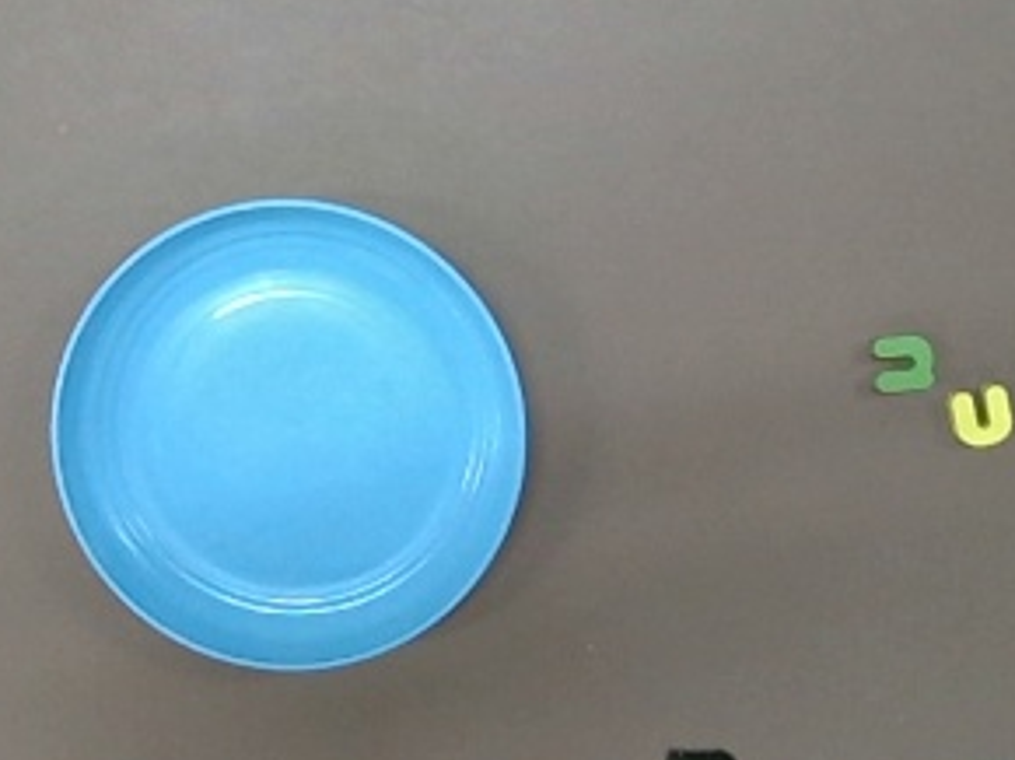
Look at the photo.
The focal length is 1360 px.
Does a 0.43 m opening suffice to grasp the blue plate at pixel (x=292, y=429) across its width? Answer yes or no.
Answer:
yes
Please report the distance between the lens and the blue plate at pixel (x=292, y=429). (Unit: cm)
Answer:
58.1 cm
